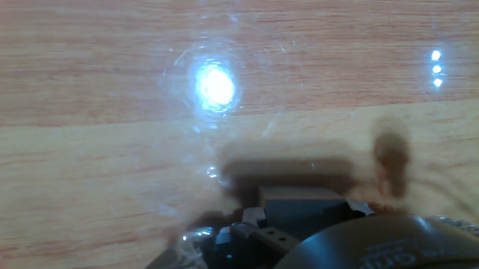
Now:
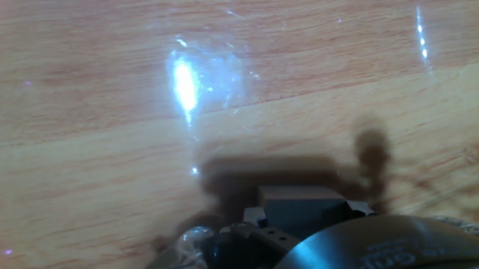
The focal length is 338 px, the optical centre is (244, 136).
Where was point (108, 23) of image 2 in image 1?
[15, 29]
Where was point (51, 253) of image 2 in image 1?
out of view
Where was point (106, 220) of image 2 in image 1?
out of view
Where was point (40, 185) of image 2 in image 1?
out of view
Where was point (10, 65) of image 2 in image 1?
out of view
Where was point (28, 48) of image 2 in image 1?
out of view
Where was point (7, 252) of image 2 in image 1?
out of view
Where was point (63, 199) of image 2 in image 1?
out of view
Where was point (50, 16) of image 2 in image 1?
out of view
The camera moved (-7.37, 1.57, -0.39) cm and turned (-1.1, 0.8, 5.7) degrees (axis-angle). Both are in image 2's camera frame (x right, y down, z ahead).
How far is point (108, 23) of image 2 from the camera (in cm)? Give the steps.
Same point in image 1: (15, 29)
Lens distortion: small
Corrected for the turn = (15, 29) rotated by (1.1, -0.8, -5.7) degrees = (-3, 45)
Disparity in x = -3 - 108 = -111 px
Pixels from centre = -3 - 244 = -247 px
Depth = (focal length × move right - pixels from centre × move ahead) / disparity = (338 × (-7.37) - (-247) × (-0.39)) / (-111) = (-2491.06 - 96.33) / (-111) = -2587.39 / (-111) = 23.3 cm
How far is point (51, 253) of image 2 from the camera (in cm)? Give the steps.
Same point in image 1: out of view, so can't triangulate
Depth by eye ≈ 23.2 cm
